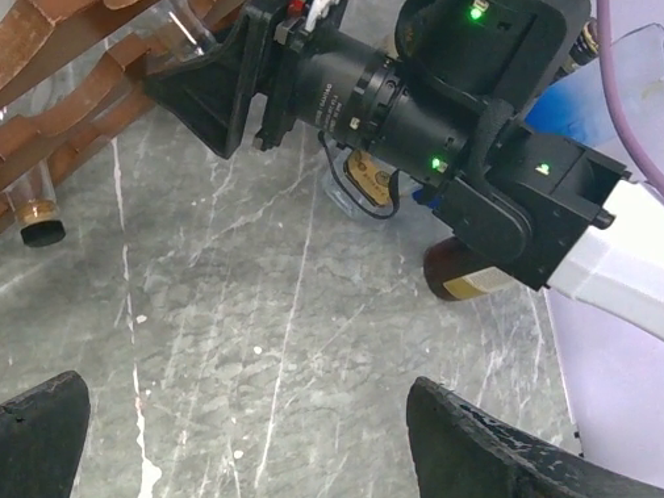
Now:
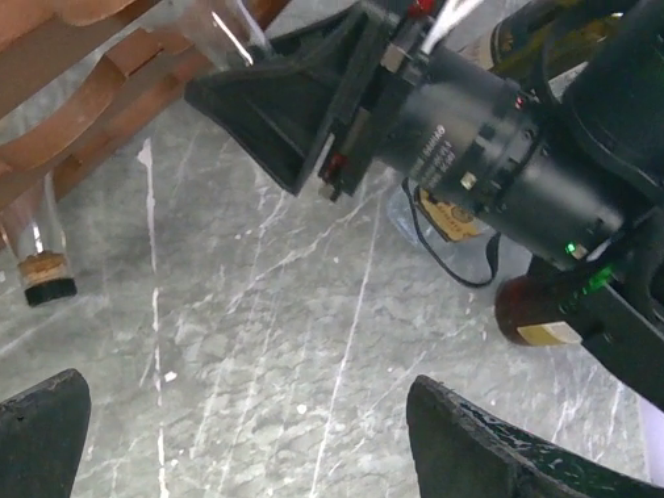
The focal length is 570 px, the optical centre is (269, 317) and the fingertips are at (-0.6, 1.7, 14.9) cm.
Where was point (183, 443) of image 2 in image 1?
[155, 376]
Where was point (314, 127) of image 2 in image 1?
[230, 102]
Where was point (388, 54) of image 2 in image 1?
[277, 32]
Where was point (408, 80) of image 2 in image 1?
[294, 49]
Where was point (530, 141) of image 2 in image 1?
[393, 88]
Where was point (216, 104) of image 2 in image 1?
[164, 93]
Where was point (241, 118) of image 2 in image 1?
[181, 103]
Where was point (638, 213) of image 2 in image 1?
[474, 127]
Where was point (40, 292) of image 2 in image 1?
[34, 231]
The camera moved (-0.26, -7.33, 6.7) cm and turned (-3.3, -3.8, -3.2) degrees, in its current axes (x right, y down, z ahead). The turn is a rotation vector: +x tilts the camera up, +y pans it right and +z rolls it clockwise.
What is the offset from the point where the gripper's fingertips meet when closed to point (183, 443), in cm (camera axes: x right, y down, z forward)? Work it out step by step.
Match in image 1: (155, 376)
Lens distortion: small
Corrected for the turn = (155, 376) rotated by (3.3, 3.8, 3.2) degrees = (192, 337)
Shift in y = 337 − 443 = -106 px
Pixels from centre = 337 − 317 = 20 px
Depth = (focal length × move down − pixels from centre × move ahead) ÷ shift = (570 × (-7.33) − 20 × 6.7) ÷ (-106) = (-4178.1 − 134) ÷ (-106) = -4312.1 ÷ (-106) = 40.7 cm
Right of the camera = (x − centre x) × depth ÷ focal length = (183 − 269) × 40.7 ÷ 570 = -6.1 cm
Down from the camera = (y − centre y) × depth ÷ focal length = (443 − 317) × 40.7 ÷ 570 = 9.0 cm
Offset = (right, down, depth) − fingertips = (-6.1, 9.0, 40.7) − (-0.6, 1.7, 14.9) = (-5.5, 7.3, 25.8) cm
Between the fingers? no
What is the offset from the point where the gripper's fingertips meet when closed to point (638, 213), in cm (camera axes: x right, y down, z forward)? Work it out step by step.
Match in image 1: (474, 127)
Lens distortion: small
Corrected for the turn = (474, 127) rotated by (3.3, 3.8, 3.2) degrees = (535, 97)
Shift in y = 97 − 213 = -116 px
Pixels from centre = 97 − 317 = -220 px
Depth = (focal length × move down − pixels from centre × move ahead) ÷ shift = (570 × (-7.33) − (-220) × 6.7) ÷ (-116) = (-4178.1 − (-1474)) ÷ (-116) = -2704.1 ÷ (-116) = 23.3 cm
Right of the camera ≈ 15.3 cm
Down from the camera ≈ -4.3 cm
Offset = (right, down, depth) − fingertips = (15.3, -4.3, 23.3) − (-0.6, 1.7, 14.9) = (15.9, -6.0, 8.4) cm
Between the fingers? no
